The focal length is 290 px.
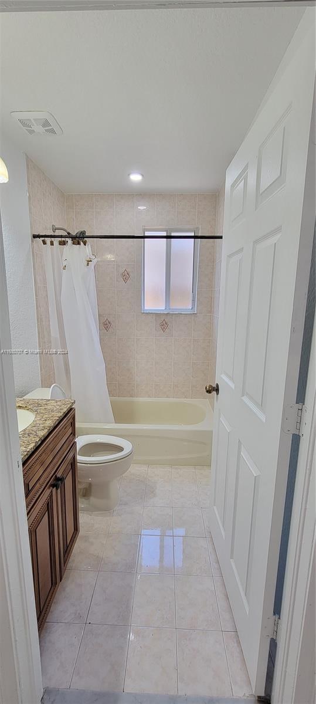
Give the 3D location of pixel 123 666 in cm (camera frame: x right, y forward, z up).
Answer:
(-13, 110, -117)

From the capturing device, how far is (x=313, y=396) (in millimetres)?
720

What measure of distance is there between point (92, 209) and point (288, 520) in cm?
292

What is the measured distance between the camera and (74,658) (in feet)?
3.68

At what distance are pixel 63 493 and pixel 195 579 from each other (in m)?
0.80

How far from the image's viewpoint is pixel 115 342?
309 centimetres

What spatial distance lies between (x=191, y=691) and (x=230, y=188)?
1997mm

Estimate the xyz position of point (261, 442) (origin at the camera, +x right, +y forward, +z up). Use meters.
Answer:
(0.33, 0.96, -0.29)

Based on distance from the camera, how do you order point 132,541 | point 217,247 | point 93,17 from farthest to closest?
point 217,247, point 132,541, point 93,17

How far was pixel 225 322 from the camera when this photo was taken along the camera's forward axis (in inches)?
56.6

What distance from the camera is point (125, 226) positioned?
9.50 feet

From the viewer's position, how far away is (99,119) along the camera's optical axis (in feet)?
5.17

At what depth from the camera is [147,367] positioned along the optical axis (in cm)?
312

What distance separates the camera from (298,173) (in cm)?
73

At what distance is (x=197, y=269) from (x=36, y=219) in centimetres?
150

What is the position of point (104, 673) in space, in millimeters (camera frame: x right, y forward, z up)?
(-197, 1074, -1173)

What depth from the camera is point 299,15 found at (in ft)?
3.27

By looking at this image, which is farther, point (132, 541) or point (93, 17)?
point (132, 541)

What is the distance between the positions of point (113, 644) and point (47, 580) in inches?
14.5

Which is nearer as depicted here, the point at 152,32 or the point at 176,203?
the point at 152,32

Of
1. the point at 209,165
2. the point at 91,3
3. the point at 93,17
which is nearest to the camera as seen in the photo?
the point at 91,3

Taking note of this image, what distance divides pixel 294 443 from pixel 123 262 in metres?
2.53

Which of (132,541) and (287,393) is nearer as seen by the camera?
(287,393)
